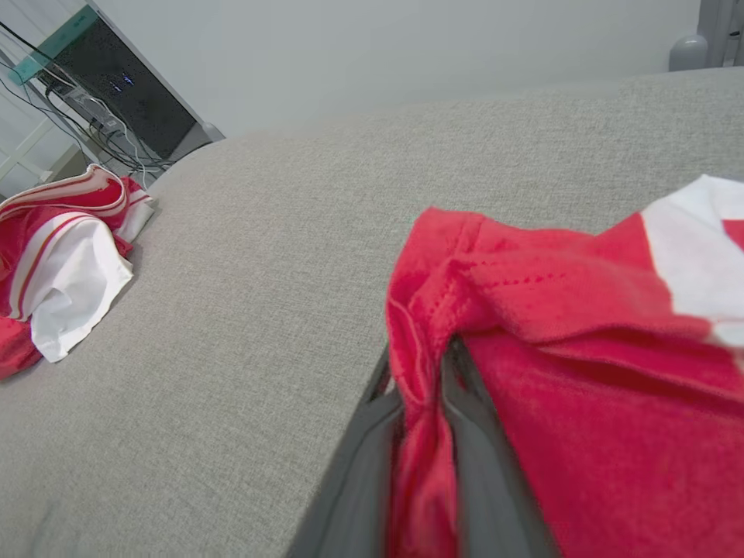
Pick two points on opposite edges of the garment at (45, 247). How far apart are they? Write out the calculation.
Actual size ≈ 13.4 cm
Edges: (24, 192), (82, 338)
Size in pixels = √((82 − 24)² + (338 − 192)²) = 157 px
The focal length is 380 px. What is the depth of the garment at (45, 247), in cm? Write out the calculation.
Depth = focal length × actual size / size in pixels = 380 × 13.4 / 157 = 32.4 cm
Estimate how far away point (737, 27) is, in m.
0.404
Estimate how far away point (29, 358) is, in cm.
34.2
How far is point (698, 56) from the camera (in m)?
0.428
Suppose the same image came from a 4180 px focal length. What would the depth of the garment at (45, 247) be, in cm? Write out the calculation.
Depth = focal length × actual size / size in pixels = 4180 × 13.4 / 157 = 356.8 cm
